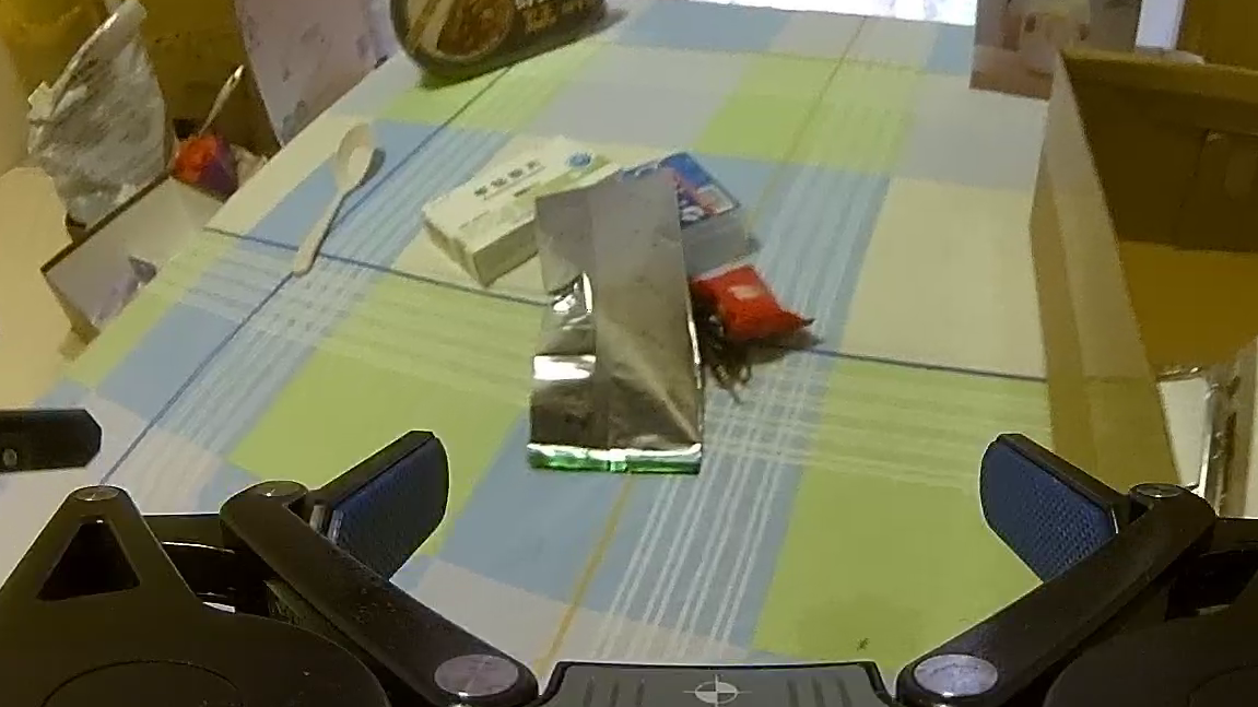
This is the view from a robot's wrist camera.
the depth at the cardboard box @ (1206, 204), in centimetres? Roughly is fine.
From the viewpoint of this photo, the cardboard box @ (1206, 204) is 45cm away.

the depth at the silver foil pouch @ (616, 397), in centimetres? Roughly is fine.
From the viewpoint of this photo, the silver foil pouch @ (616, 397) is 39cm away.

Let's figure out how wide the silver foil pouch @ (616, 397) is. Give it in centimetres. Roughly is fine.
Side to side, the width of the silver foil pouch @ (616, 397) is about 8cm.

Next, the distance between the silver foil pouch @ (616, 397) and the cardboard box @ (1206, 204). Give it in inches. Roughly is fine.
In the real scene, the silver foil pouch @ (616, 397) and the cardboard box @ (1206, 204) are separated by 15in, point to point.

